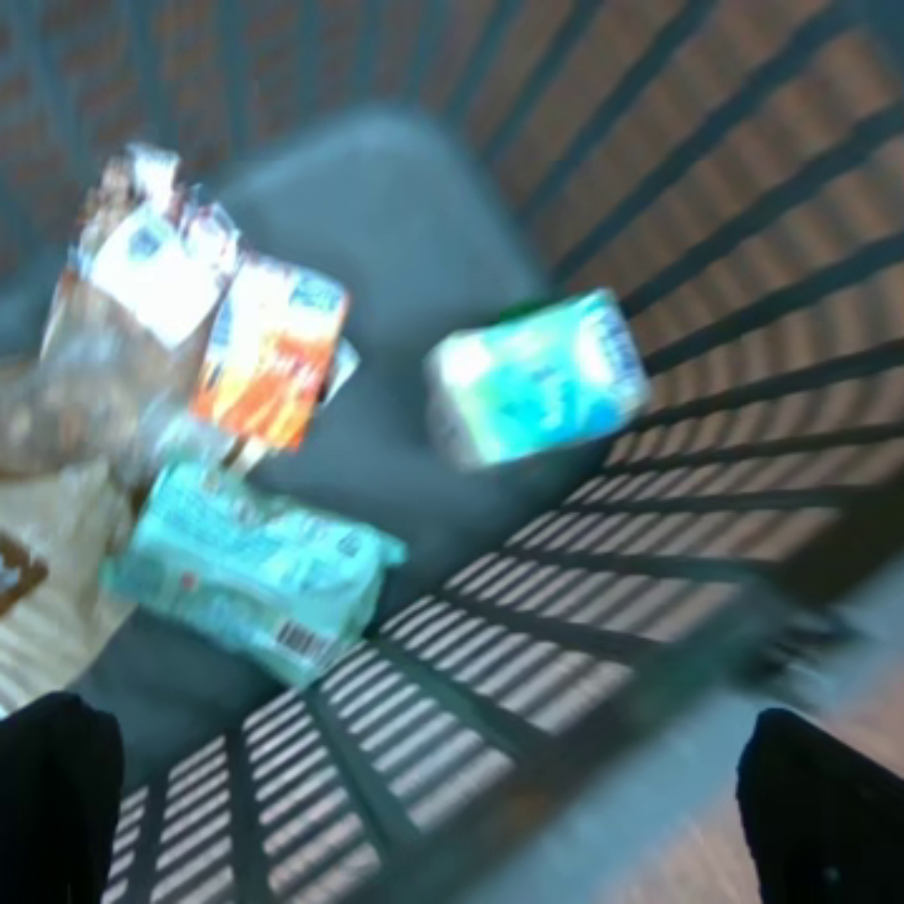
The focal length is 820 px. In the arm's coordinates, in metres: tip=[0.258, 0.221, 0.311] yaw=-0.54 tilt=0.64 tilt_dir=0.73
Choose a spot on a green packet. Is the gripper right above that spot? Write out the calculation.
Green packet: pixel (249, 566)
Where the gripper would land: (285, 623)
Error right in the image ≈ -0.017 m
Error up in the image ≈ 0.024 m
Image right, in the arm's axes = (cos(yaw), sin(yaw)) = (cos(-0.54), sin(-0.54)) = (0.858, -0.514)
Image up, in the arm's axes = (-sin(yaw), cos(yaw)) = (0.514, 0.858)
Move = error right * image right + error up * image up = -0.017 * (0.858, -0.514) + 0.024 * (0.514, 0.858) = (-0.002, 0.029) m
Goal = tip + move = (0.258, 0.221) + (-0.002, 0.029) = (0.256, 0.250) m
Distance to move = sqrt((-0.002)^2 + 0.029^2) = 0.029 m
Lined up (within 0.02 m)? 0.029 >= 0.02, so no
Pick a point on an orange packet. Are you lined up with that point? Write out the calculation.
Orange packet: pixel (282, 312)
Where the gripper would land: (285, 623)
Error right in the image ≈ -0.008 m
Error up in the image ≈ 0.128 m
Image right, in the arm's axes = (cos(yaw), sin(yaw)) = (cos(-0.54), sin(-0.54)) = (0.858, -0.514)
Image up, in the arm's axes = (-sin(yaw), cos(yaw)) = (0.514, 0.858)
Move = error right * image right + error up * image up = -0.008 * (0.858, -0.514) + 0.128 * (0.514, 0.858) = (0.059, 0.114) m
Goal = tip + move = (0.258, 0.221) + (0.059, 0.114) = (0.317, 0.335) m
Distance to move = sqrt(0.059^2 + 0.114^2) = 0.128 m
Lined up (within 0.02 m)? 0.128 >= 0.02, so no
